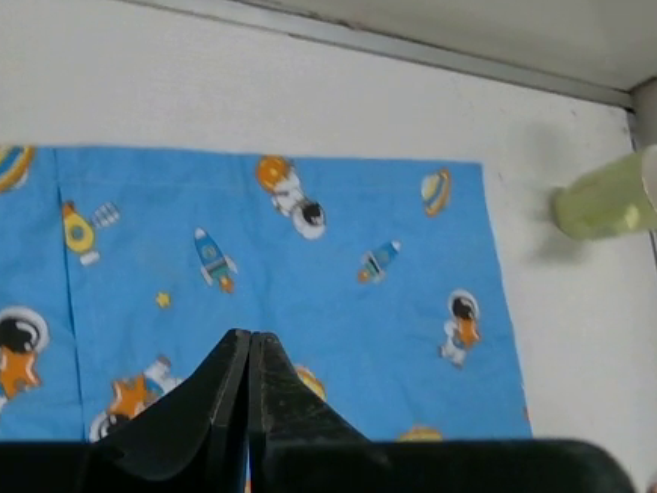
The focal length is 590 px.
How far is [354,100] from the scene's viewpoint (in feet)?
1.907

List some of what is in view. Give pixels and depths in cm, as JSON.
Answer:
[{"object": "cup", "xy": [623, 194], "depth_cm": 62.0}, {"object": "placemat", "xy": [177, 269], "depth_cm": 44.2}]

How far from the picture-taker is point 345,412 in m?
0.491

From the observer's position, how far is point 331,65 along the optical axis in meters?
0.577

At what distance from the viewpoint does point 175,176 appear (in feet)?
1.511

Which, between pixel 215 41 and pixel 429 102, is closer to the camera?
pixel 215 41

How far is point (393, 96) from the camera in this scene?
61.0 centimetres

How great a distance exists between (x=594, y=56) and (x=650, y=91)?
0.159 m

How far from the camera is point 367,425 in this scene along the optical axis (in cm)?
50.0

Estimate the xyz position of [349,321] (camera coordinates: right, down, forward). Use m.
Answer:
(0.018, 0.065, 0.516)

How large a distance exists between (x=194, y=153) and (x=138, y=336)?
155 millimetres

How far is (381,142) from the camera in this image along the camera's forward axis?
0.586 meters

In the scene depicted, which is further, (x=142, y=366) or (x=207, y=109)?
(x=207, y=109)

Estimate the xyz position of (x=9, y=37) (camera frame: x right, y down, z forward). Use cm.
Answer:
(-23.3, -15.3, 41.7)

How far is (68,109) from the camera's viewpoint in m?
0.428

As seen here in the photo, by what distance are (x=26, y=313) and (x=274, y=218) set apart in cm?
21.0

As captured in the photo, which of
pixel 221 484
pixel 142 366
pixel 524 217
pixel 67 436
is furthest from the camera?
pixel 524 217

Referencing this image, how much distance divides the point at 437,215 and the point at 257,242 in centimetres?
20.4
